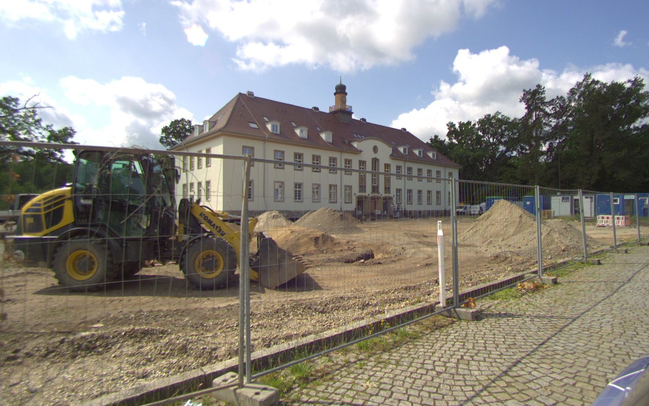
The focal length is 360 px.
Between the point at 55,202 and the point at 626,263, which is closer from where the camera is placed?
the point at 55,202

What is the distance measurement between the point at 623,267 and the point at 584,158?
6380 centimetres

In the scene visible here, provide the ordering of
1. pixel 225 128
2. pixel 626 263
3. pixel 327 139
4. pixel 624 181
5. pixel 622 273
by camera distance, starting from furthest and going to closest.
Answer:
pixel 624 181 → pixel 327 139 → pixel 225 128 → pixel 626 263 → pixel 622 273

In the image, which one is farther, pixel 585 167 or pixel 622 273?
pixel 585 167

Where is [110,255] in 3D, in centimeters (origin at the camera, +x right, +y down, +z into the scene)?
(-376, 89, 642)

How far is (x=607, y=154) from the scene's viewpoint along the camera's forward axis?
180 ft

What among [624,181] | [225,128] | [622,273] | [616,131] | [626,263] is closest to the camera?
[622,273]

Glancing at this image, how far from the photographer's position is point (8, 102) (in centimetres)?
5287

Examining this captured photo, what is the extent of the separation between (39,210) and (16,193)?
5377mm

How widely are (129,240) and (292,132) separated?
4187cm

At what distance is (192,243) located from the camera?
22.1 feet

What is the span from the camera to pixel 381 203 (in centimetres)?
5673

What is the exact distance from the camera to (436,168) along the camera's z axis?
66.7m

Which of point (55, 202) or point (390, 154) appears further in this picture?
point (390, 154)

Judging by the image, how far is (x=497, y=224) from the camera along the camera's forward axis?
18.1 m

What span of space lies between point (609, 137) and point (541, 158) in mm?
10912

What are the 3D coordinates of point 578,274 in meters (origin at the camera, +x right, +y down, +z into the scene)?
(5.68, 1.53, 8.02)

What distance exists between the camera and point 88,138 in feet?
8.00

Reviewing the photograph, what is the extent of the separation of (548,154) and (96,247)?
256 feet

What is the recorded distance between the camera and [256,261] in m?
7.28

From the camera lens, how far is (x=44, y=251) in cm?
639

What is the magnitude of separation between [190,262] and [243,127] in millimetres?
37479

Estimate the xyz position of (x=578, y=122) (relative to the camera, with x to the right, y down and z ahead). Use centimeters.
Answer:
(4344, -1329, 6124)
